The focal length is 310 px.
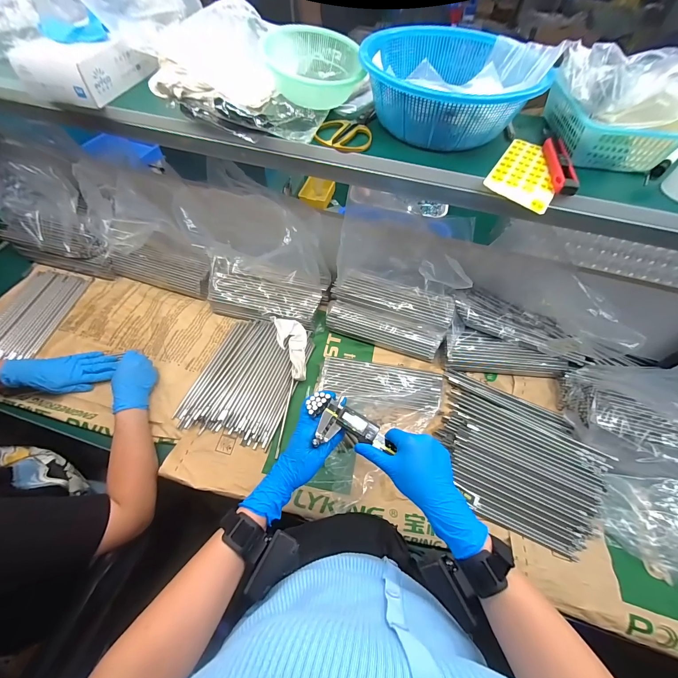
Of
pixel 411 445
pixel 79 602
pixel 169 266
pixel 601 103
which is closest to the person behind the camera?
pixel 411 445

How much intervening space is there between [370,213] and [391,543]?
1.930 ft

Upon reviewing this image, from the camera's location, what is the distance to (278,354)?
2.421ft

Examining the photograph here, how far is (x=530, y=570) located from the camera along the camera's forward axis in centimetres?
54.8

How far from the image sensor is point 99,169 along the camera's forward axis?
28.14 inches

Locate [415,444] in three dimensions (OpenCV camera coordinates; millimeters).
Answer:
(97, 132, 387)

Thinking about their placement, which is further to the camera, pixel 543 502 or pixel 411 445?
pixel 543 502

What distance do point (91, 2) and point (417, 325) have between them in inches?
31.03

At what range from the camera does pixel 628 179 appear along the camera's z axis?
1.546ft

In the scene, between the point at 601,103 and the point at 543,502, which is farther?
the point at 543,502

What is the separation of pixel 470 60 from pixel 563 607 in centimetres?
96.7

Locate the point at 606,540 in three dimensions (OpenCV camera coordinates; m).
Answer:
(0.517, 0.389, 0.596)

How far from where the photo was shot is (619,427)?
1.995 ft

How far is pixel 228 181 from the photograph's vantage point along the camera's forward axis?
66.6 centimetres

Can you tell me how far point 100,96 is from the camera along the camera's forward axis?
0.519 metres

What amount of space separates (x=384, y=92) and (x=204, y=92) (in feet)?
0.935

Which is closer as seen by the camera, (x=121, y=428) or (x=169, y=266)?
(x=121, y=428)

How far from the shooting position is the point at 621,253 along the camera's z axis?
0.818m

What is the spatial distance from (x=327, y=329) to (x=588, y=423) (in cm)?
61.3

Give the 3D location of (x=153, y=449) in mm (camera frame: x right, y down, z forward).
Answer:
(-382, 229, 638)

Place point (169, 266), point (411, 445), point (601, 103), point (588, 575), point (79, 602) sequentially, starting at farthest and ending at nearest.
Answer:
point (169, 266)
point (79, 602)
point (588, 575)
point (601, 103)
point (411, 445)

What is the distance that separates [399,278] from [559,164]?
35.5 centimetres

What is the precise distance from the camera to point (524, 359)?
74.2cm
